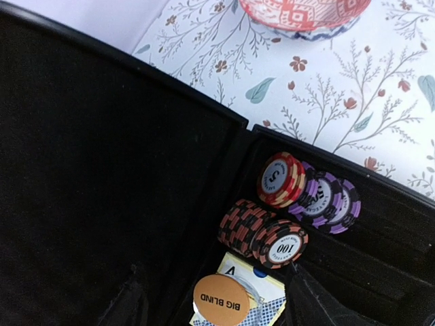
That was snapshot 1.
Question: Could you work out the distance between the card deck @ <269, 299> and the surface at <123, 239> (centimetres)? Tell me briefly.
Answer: They're about 12.0 centimetres apart.

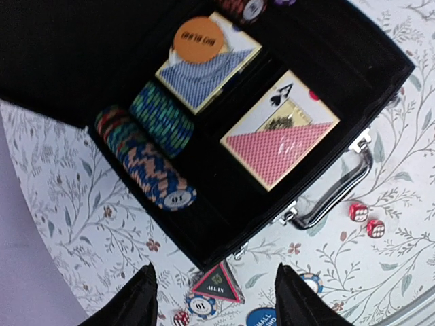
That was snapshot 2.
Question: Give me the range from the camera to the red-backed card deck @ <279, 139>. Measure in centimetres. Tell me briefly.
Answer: About 19.6 centimetres.

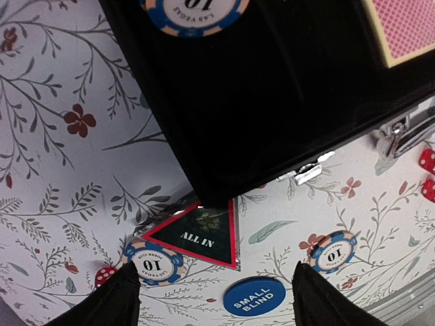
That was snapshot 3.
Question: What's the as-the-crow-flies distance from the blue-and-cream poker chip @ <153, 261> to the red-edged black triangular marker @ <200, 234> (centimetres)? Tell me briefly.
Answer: About 4.0 centimetres.

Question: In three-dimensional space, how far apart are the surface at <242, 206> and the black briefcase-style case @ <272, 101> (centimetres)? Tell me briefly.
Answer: I get 6.2 centimetres.

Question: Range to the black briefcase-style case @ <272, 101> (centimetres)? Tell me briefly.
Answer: About 9.3 centimetres from the camera.

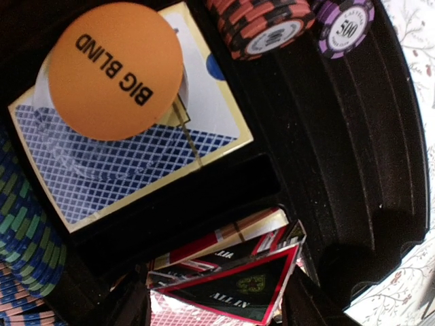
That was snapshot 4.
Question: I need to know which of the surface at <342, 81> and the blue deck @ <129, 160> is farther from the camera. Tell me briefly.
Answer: The surface at <342, 81> is deeper.

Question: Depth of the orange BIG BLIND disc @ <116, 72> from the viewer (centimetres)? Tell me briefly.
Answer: The camera is 6.7 centimetres from the orange BIG BLIND disc @ <116, 72>.

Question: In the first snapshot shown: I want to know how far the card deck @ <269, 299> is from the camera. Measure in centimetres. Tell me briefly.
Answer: 15.5 centimetres, roughly.

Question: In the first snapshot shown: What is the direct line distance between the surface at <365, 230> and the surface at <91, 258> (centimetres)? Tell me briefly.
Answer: Straight line: 20.2 centimetres.

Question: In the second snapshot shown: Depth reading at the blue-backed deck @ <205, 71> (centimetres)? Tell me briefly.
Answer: I'd estimate 20.5 centimetres.

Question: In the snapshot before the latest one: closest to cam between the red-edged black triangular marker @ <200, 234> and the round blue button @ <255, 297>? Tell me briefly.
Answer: Should be the red-edged black triangular marker.

